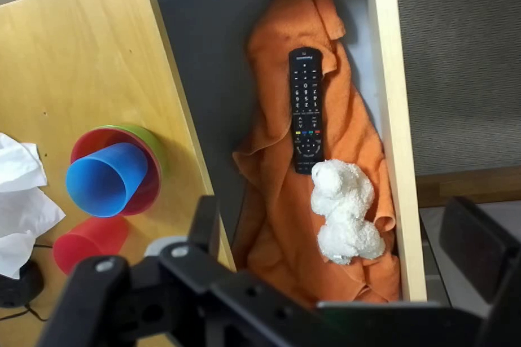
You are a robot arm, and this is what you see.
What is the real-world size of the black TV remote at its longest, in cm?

20.9

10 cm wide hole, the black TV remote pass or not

yes

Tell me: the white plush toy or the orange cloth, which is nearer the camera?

white plush toy

